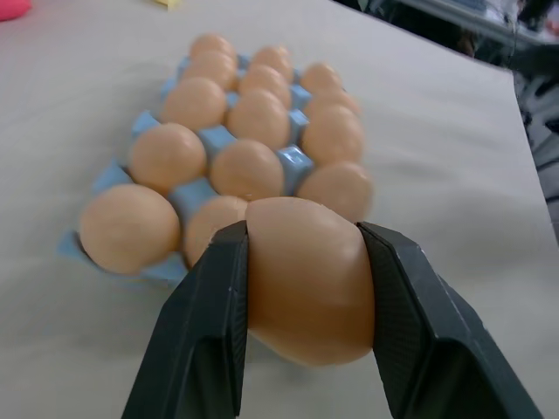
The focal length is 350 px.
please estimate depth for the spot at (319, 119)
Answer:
8.5 inches
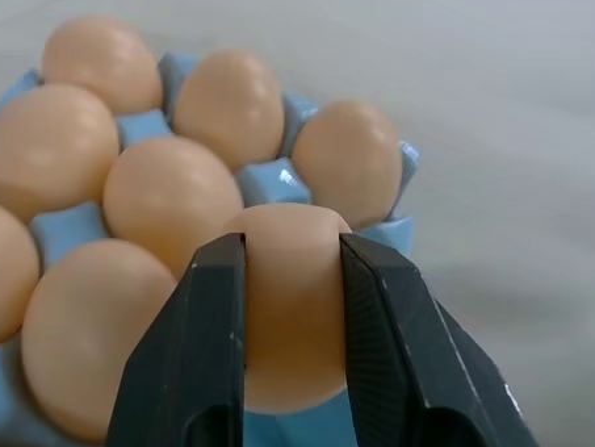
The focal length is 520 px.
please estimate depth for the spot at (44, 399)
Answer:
4.4 inches
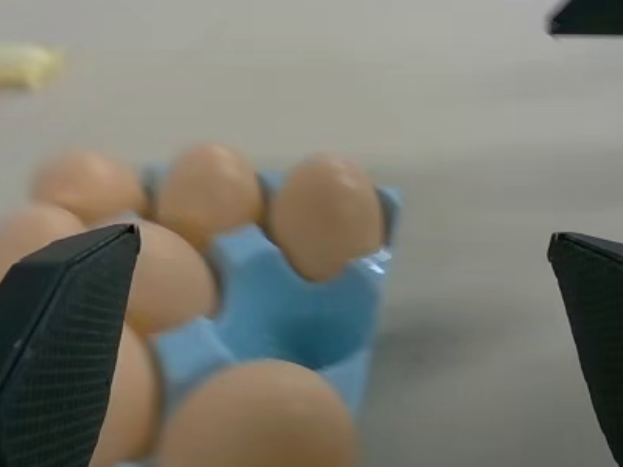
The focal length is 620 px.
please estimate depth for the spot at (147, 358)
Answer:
6.6 inches
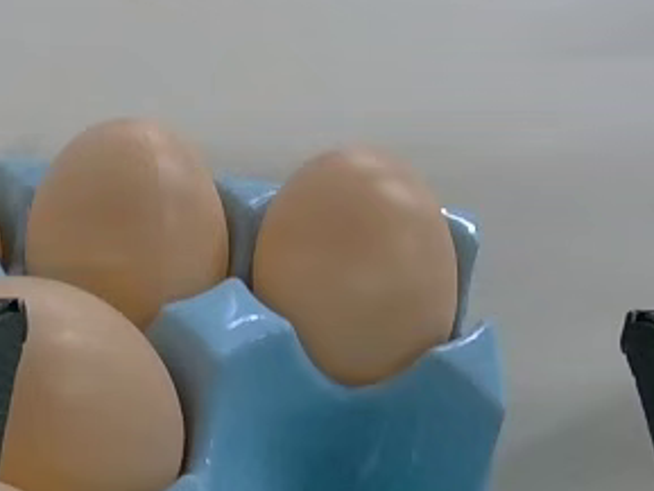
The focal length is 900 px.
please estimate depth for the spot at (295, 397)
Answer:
6.1 inches
